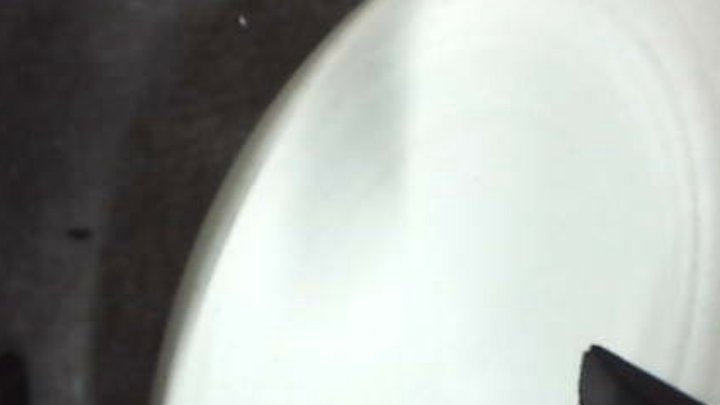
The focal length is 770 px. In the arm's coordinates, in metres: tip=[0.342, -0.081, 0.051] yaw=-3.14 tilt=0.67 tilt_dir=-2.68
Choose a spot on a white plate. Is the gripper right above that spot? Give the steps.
White plate: at (518, 169)
Going straight down, the gripper lands at: (236, 339)
Gap right in the picture ≈ 0.077 m
Gap up in the picture ≈ 0.029 m
Picture right, in the arm's axes = (cos(yaw), sin(yaw)) = (cos(-3.14), sin(-3.14)) = (-1.000, -0.002)
Picture up, in the arm's axes = (-sin(yaw), cos(yaw)) = (0.002, -1.000)
Move = gap right × picture right + gap up × picture up = 0.077 × (-1.000, -0.002) + 0.029 × (0.002, -1.000) = (-0.077, -0.029) m
Goal = tip + move = (0.342, -0.081) + (-0.077, -0.029) = (0.265, -0.110) m
Distance to move = √((-0.077)² + (-0.029)²) = 0.082 m
Lined up (within 0.02 m)? 0.082 ≥ 0.02, so no
